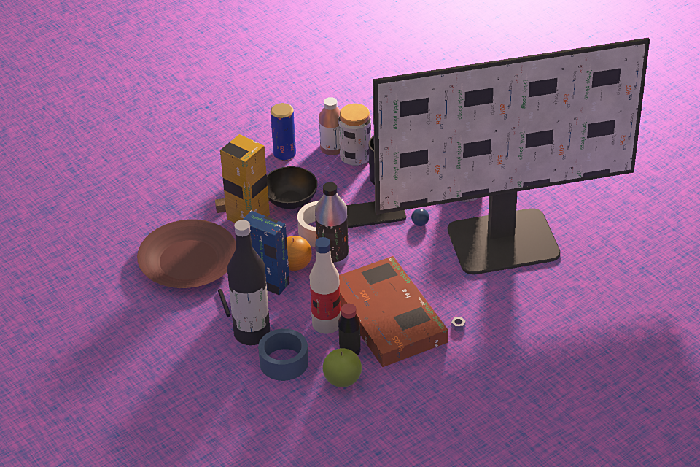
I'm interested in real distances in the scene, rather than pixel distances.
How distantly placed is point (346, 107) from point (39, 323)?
85.2 centimetres

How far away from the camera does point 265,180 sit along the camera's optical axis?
3634mm

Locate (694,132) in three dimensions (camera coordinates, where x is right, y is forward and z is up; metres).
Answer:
(0.808, 3.887, 0.237)

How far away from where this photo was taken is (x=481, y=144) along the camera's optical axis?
3.417m

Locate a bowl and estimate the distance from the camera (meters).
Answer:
(291, 187), 3.769 meters

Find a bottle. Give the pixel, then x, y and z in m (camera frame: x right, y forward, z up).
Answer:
(324,290), at (-0.051, 3.350, -0.114)

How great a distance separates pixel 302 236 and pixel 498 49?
84.0cm

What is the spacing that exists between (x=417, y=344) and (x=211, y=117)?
916 millimetres

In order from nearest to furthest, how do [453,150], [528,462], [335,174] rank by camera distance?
[528,462] → [453,150] → [335,174]

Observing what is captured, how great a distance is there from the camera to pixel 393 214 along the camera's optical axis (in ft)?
12.108

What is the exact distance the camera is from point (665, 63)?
408.6cm

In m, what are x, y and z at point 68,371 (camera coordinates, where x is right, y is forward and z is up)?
(-0.572, 3.377, -0.280)

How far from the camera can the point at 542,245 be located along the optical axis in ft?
11.816

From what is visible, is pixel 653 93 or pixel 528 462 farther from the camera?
pixel 653 93

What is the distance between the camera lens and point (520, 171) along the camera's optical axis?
137.44 inches

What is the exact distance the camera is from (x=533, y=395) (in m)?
3.297

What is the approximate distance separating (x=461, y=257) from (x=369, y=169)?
343 mm

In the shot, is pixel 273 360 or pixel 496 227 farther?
pixel 496 227

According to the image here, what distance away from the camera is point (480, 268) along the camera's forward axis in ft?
11.655
